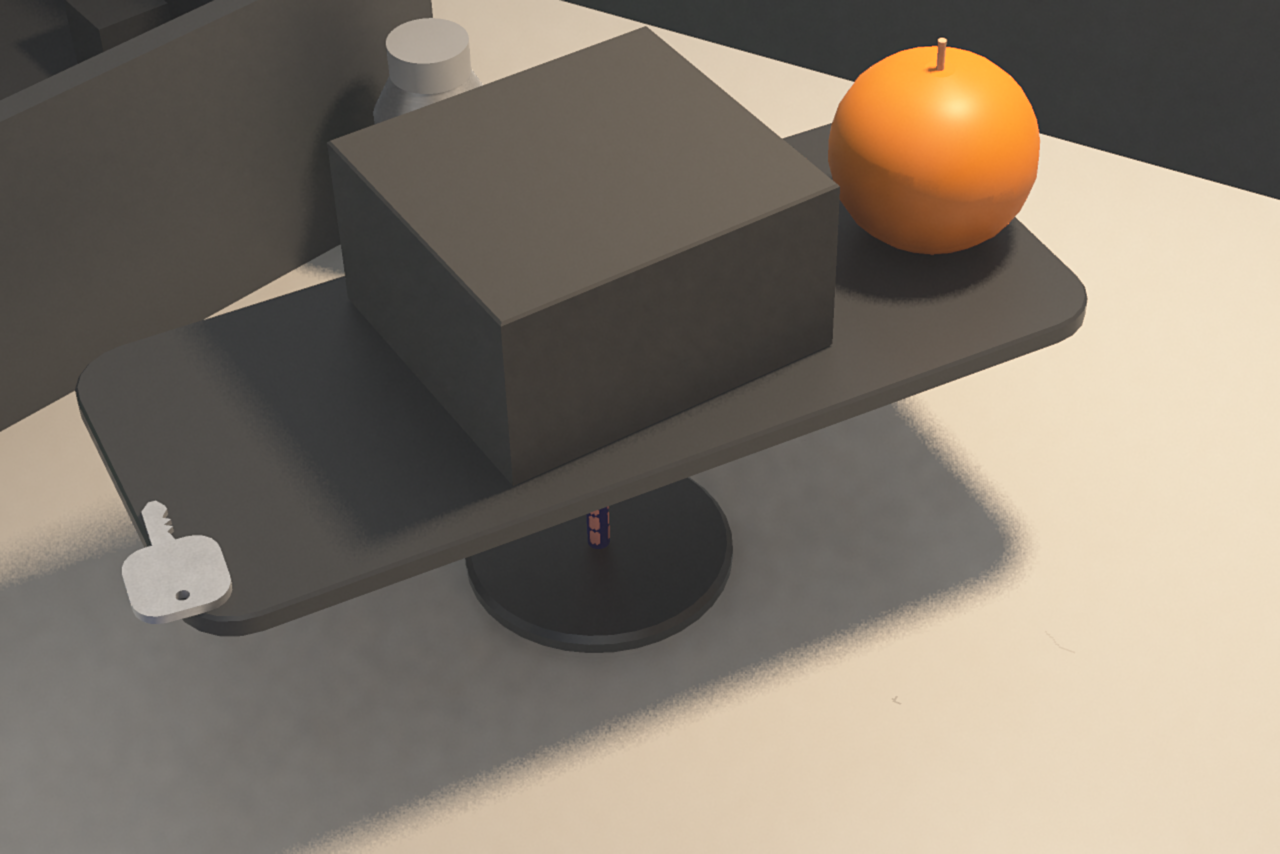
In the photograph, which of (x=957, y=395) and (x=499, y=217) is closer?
(x=499, y=217)

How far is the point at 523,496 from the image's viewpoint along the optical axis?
25.80 inches

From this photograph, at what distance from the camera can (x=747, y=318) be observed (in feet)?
2.205

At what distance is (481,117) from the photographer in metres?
0.689

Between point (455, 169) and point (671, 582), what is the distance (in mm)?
164

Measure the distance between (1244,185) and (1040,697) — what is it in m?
0.681

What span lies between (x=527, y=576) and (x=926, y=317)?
15.7 cm

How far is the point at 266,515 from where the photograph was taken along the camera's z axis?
0.652 metres

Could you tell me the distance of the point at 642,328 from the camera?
0.649m

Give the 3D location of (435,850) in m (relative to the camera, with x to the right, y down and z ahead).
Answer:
(-0.061, 0.126, 0.685)

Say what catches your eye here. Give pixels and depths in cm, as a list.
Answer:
- box (585, 248): 64.1 cm

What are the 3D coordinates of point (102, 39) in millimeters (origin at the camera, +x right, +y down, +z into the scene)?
(-224, -162, 961)

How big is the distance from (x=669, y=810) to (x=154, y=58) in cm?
31.5

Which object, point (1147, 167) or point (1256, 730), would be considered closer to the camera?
point (1256, 730)

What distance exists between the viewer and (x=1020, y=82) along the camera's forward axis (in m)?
1.360

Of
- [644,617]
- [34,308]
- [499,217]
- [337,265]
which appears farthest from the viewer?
[337,265]

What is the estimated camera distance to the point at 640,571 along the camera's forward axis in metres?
0.757

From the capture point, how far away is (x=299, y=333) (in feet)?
2.333
